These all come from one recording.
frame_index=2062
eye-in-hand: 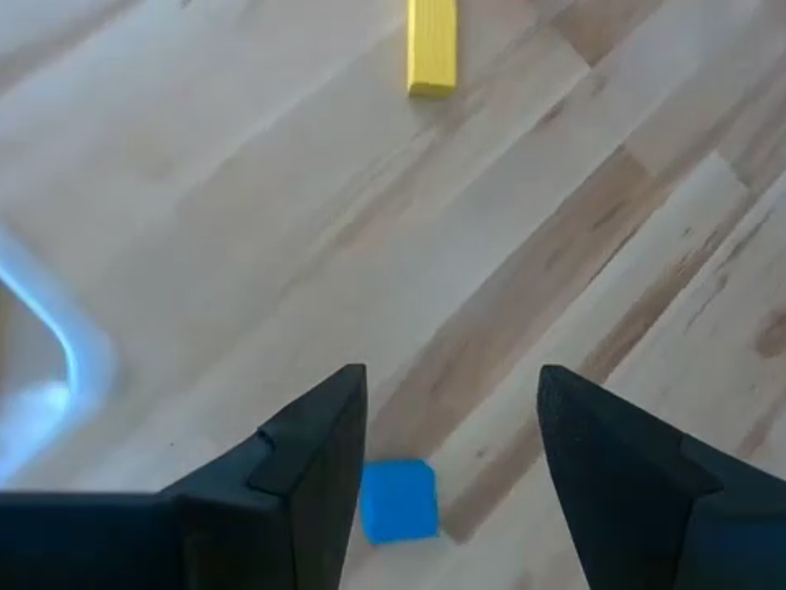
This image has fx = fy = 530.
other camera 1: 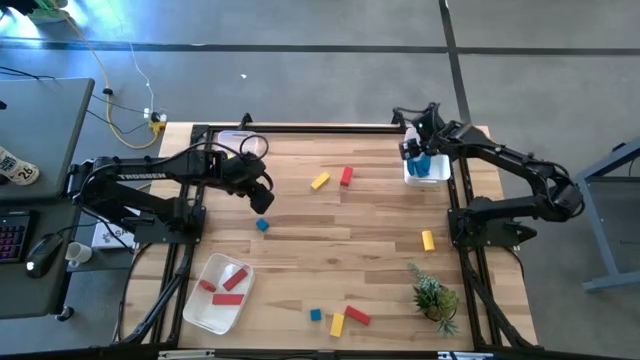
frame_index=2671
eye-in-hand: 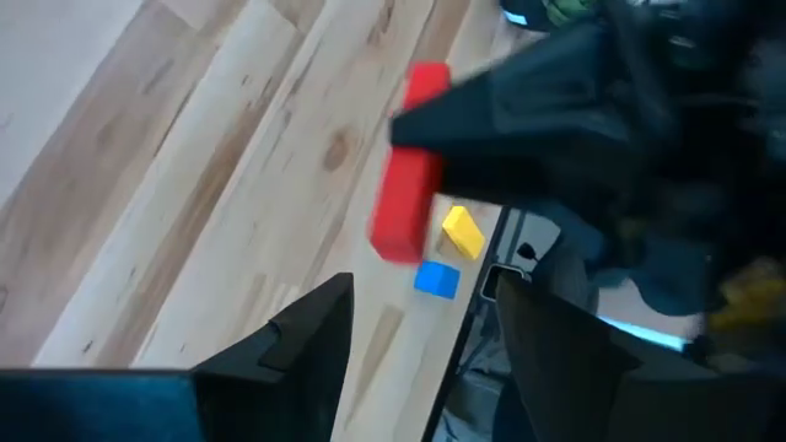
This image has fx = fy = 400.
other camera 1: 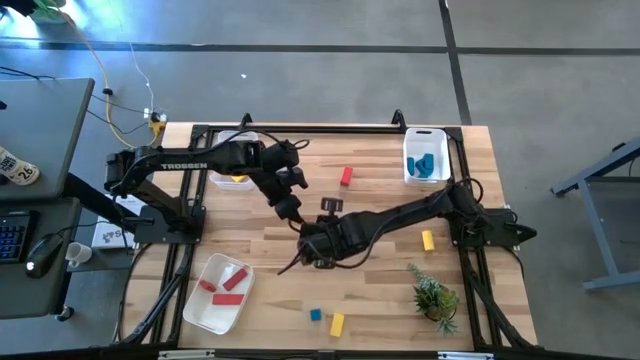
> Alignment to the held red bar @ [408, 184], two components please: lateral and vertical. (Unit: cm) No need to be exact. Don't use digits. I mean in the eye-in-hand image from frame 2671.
One centimetre to the left, two centimetres up
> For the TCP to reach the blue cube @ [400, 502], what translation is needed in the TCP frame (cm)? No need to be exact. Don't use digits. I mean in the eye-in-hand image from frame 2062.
Two centimetres to the left, eleven centimetres down, ten centimetres forward
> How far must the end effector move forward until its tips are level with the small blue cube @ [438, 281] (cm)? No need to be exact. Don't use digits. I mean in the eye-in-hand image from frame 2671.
Twenty-five centimetres
